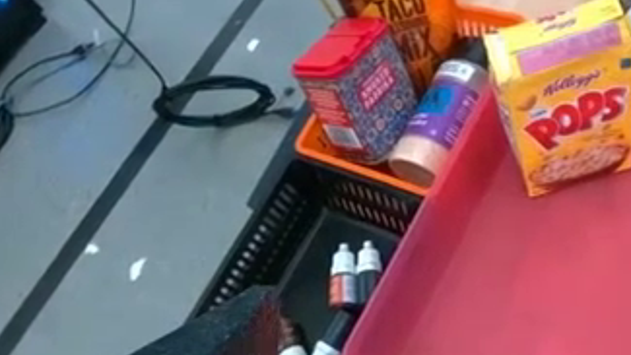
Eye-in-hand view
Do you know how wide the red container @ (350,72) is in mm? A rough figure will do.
71

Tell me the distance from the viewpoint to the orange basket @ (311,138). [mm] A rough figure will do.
440

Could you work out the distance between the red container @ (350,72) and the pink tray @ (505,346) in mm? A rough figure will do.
198

